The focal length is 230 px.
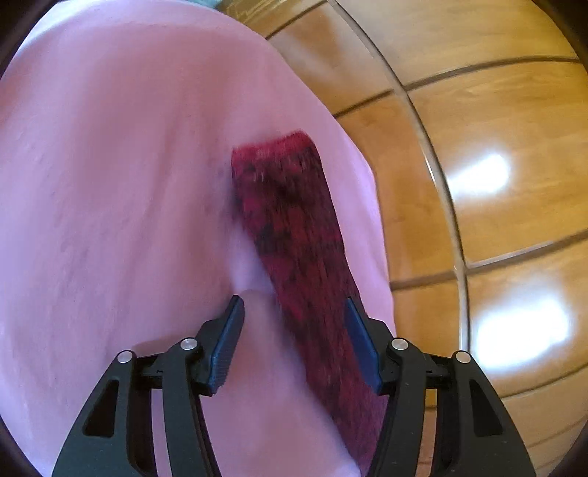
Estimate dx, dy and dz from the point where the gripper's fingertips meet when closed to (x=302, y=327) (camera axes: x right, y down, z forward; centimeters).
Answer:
(0.5, 1.8, 0.5)

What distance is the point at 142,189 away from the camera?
84mm

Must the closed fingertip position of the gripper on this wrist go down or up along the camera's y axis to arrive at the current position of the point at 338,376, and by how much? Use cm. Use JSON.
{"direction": "down", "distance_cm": 6.2}

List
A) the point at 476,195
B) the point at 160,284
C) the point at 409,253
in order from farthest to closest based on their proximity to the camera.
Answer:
the point at 409,253, the point at 476,195, the point at 160,284

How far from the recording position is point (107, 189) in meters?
0.071

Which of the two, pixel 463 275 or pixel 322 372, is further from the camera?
pixel 463 275

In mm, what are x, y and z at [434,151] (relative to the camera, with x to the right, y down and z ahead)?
(243, -159, 315)

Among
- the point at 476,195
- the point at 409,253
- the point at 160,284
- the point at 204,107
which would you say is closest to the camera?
the point at 160,284

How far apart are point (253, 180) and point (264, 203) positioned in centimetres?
1.4

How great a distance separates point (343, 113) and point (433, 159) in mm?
194

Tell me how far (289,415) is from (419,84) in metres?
0.499

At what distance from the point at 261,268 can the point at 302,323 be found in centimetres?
4.3

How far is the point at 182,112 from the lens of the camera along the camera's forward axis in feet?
0.337

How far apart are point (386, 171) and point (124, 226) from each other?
0.394m

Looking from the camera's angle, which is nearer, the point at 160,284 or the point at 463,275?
the point at 160,284

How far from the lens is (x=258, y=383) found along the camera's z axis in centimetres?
11.9

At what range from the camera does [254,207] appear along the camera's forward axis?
0.123m

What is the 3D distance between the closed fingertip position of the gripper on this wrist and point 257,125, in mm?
133

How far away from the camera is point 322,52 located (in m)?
0.365

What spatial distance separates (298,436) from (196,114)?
241 mm

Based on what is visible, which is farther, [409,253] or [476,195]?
[409,253]

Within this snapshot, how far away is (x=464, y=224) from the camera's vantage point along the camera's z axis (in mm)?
311

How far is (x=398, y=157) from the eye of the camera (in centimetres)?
35.0

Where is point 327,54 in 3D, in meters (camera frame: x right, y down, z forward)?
(0.072, -0.412, 0.362)

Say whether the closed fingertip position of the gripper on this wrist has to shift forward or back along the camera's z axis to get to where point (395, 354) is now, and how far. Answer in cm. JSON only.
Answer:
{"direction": "back", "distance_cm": 6.4}

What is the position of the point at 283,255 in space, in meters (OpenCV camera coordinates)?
(-0.006, 0.007, 0.129)

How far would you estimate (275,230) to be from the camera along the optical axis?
12.7cm
